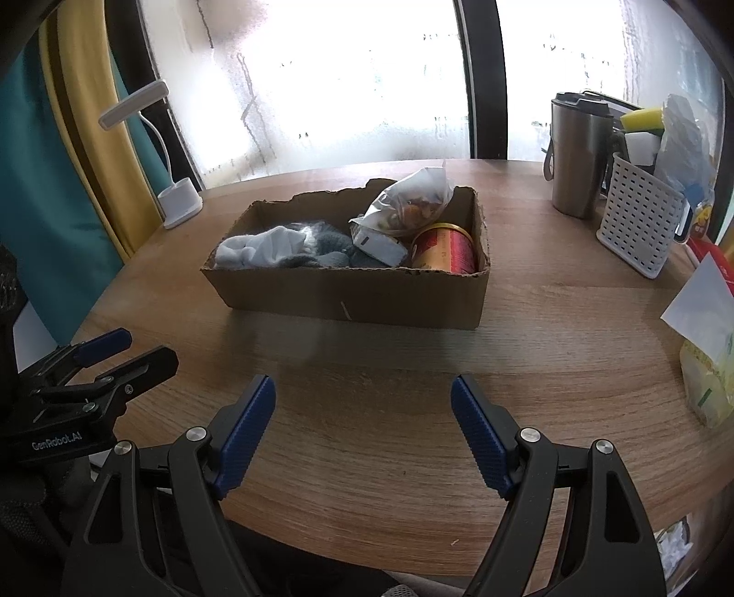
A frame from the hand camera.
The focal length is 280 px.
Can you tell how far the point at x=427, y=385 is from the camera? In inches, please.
7.9 inches.
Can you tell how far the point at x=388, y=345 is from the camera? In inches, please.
9.1 inches.
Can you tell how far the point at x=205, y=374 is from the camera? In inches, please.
9.6 inches.
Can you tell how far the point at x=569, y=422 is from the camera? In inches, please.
5.9 inches.
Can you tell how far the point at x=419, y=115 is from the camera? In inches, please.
19.3 inches.
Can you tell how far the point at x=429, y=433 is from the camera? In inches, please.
6.9 inches.
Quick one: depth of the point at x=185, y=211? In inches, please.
21.1 inches.
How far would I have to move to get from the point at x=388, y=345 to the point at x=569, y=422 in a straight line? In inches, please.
6.3 inches.
